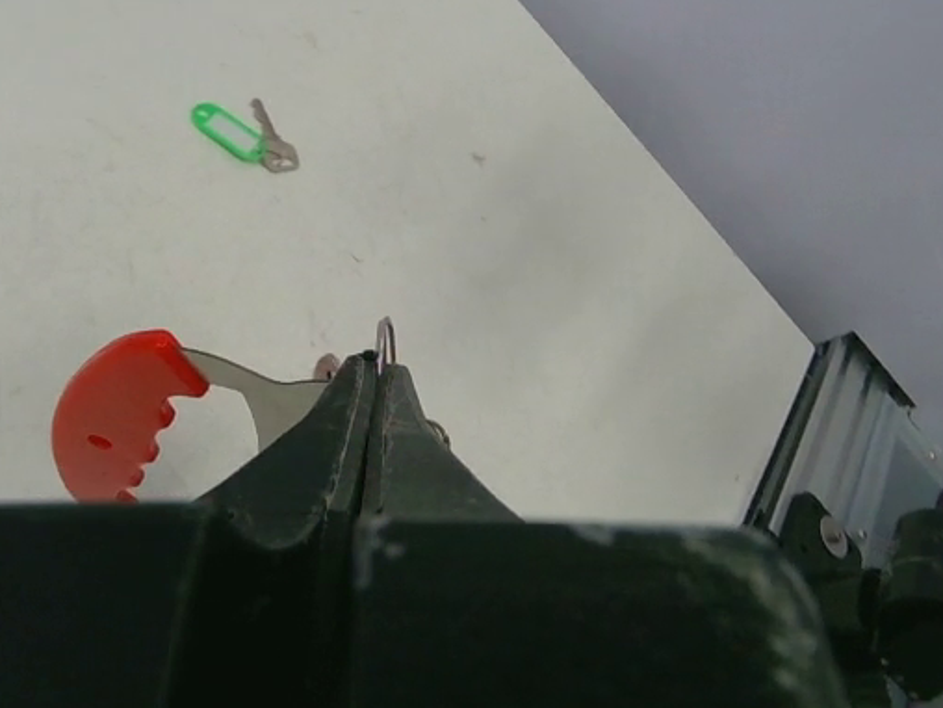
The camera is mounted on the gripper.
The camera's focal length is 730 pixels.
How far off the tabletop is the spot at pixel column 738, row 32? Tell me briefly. It's 103 millimeters up.
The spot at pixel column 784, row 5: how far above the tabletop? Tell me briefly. It's 142 millimeters up.
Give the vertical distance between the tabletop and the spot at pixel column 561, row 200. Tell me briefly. It's 0 millimeters up.
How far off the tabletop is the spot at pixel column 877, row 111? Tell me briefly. It's 144 millimeters up.
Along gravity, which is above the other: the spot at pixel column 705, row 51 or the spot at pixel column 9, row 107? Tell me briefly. It's the spot at pixel column 705, row 51.
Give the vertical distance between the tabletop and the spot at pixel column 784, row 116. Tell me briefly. Its height is 89 millimeters.
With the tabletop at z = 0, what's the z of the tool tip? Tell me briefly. The drop is 223 millimeters.
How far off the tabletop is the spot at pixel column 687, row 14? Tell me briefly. It's 82 millimeters up.
